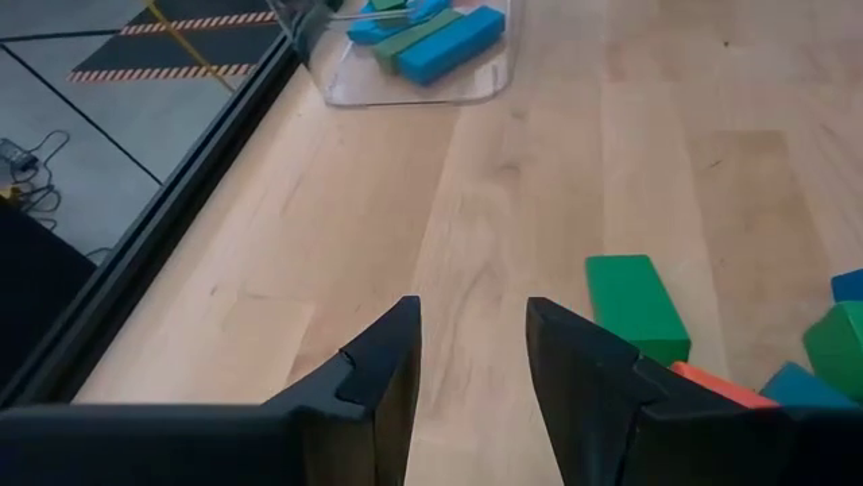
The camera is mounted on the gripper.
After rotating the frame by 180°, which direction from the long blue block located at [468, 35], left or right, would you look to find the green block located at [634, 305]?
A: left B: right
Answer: A
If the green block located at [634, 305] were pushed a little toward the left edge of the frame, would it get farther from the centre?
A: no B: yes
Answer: A
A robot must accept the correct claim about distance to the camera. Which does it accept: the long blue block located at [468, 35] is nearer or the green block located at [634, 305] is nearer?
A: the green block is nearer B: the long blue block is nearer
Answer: A
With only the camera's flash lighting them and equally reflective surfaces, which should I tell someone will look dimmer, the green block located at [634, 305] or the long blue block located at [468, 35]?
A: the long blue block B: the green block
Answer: A
